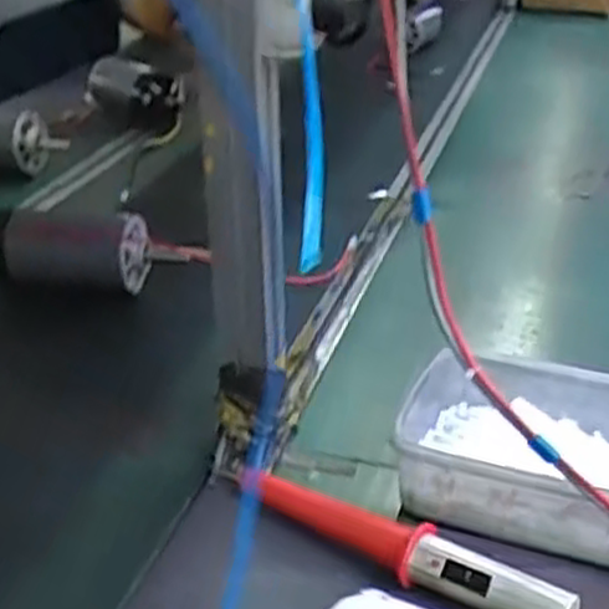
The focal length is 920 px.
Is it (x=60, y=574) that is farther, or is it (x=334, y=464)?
(x=334, y=464)

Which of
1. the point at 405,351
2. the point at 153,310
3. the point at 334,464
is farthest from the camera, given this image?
the point at 153,310

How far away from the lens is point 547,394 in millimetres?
724

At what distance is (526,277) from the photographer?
1256 mm

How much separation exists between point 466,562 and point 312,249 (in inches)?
10.62

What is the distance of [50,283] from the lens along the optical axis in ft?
3.228

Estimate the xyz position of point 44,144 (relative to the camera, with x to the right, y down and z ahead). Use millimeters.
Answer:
(-372, -227, 1359)

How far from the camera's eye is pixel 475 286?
1.290 meters

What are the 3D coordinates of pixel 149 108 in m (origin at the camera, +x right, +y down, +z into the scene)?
(-0.260, -0.327, 1.597)

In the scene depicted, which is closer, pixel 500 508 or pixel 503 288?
pixel 500 508

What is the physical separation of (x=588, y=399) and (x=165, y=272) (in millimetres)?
478

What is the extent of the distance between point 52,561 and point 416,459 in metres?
0.253

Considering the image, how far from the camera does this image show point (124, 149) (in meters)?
1.334

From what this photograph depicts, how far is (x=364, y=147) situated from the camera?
1.143 meters

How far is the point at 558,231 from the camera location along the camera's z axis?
128.1cm

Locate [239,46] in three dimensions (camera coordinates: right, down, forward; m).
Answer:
(-0.040, -0.159, 0.590)

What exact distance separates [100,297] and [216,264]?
0.342 m

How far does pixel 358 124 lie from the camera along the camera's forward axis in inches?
43.45

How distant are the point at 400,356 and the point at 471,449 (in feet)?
0.658

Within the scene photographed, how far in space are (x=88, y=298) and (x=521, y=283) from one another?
59.1 centimetres

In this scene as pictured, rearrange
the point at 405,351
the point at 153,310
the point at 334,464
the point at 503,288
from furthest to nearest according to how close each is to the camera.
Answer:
the point at 503,288 > the point at 153,310 > the point at 405,351 > the point at 334,464

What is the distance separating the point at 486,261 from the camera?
127.1cm

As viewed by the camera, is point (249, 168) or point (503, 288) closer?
point (249, 168)
